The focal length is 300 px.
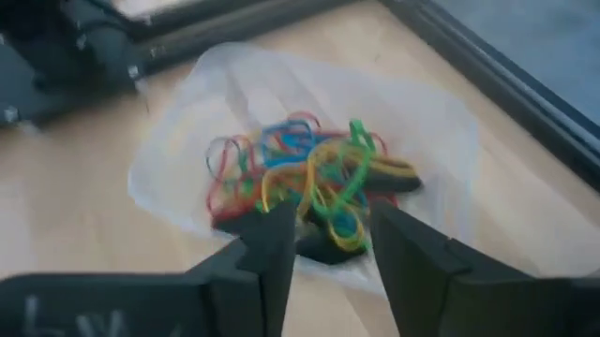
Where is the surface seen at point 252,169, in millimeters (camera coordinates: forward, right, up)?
(264, -40, -2)

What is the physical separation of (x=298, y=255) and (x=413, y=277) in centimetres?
16.4

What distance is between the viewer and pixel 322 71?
12.96 inches

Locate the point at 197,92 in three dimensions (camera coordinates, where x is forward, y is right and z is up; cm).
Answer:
(31.0, -10.3, 7.7)

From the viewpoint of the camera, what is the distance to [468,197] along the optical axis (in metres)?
0.262

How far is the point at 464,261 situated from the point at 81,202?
28.4 cm

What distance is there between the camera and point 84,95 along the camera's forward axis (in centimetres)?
28.2

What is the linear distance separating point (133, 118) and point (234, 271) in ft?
0.931

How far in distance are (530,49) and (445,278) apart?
178.5 cm

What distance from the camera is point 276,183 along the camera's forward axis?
22.2 centimetres

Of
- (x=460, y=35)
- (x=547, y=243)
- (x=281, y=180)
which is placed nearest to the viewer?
(x=281, y=180)

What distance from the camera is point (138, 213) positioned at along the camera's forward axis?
0.246m

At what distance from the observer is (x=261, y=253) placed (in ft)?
0.221

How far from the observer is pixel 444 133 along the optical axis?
0.294 meters

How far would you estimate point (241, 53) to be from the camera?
33.9cm

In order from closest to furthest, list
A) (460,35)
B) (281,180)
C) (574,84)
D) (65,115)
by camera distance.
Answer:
1. (281,180)
2. (65,115)
3. (460,35)
4. (574,84)

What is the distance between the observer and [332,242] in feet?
0.708

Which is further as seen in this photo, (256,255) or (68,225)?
(68,225)

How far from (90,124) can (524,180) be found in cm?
40.6

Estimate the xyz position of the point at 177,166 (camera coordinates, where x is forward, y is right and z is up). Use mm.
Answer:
(268, -107, 1)

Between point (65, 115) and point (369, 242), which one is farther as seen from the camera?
point (65, 115)

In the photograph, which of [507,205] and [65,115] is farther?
[65,115]

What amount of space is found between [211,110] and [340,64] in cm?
15.0
